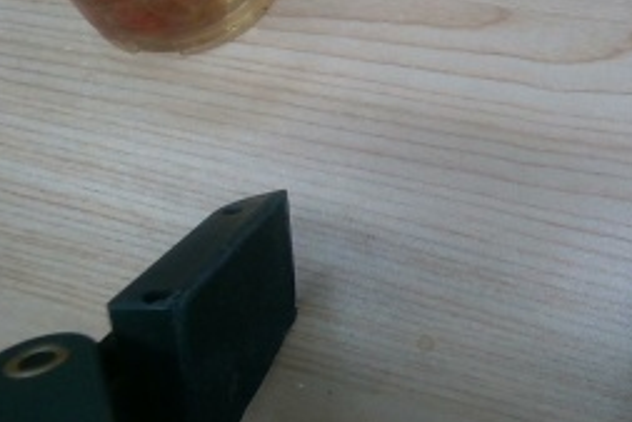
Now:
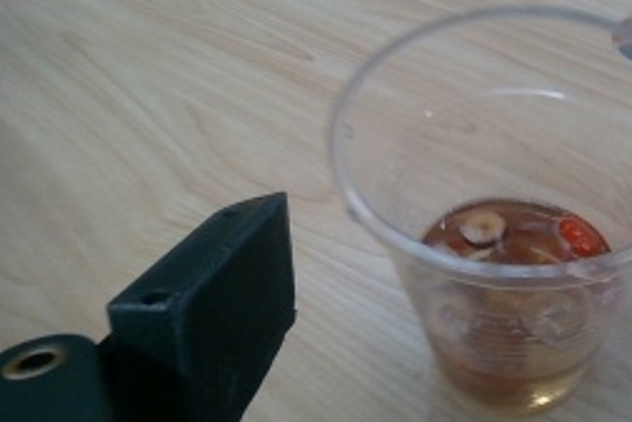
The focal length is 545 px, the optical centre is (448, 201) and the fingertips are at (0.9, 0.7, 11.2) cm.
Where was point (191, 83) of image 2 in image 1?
out of view
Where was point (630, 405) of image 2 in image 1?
[324, 4]
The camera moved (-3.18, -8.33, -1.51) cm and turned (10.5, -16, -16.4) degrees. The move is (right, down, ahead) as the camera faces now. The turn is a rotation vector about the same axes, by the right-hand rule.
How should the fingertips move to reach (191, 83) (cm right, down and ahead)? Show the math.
Same point in image 1: out of view, so can't triangulate
Estimated depth ~ 26.8 cm
Right of the camera ~ -12.8 cm
Down from the camera ~ -5.9 cm
Offset = (right, down, depth) - fingertips = (-12.8, -5.9, 26.8) - (0.9, 0.7, 11.2) = (-13.7, -6.6, 15.6) cm
Between the fingers? no
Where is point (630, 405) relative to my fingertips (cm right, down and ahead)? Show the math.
Same point in image 1: (324, 4)
Lens distortion: small
Corrected for the turn = (324, 4) rotated by (-10.5, 16, 16.4) degrees = (522, 108)
Shift in y = 108 - 405 = -297 px
Pixels from centre = 108 - 201 = -93 px
Depth = (focal length * move down - pixels from centre * move ahead) / shift = (545 * (-8.33) - (-93) * (-1.51)) / (-297) = (-4539.85 - 140.43) / (-297) = -4680.28 / (-297) = 15.8 cm
Right of the camera = (x - centre x) * depth / focal length = (630 - 448) * 15.8 / 545 = 5.3 cm
Down from the camera = (y - centre y) * depth / focal length = (405 - 201) * 15.8 / 545 = 5.9 cm
Offset = (right, down, depth) - fingertips = (5.3, 5.9, 15.8) - (0.9, 0.7, 11.2) = (4.4, 5.2, 4.6) cm
Between the fingers? no
